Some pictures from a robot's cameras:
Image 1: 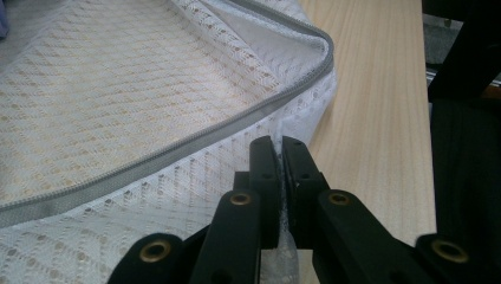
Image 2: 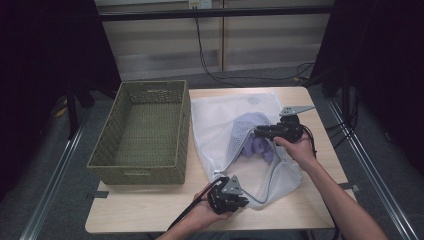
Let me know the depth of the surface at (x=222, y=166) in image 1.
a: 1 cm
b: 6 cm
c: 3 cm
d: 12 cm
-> d
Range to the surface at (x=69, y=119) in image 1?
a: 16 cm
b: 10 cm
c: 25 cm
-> a
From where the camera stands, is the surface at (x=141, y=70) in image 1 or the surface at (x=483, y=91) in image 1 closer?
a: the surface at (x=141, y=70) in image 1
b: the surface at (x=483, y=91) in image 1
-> a
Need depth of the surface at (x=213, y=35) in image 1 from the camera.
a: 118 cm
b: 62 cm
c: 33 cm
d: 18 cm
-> d
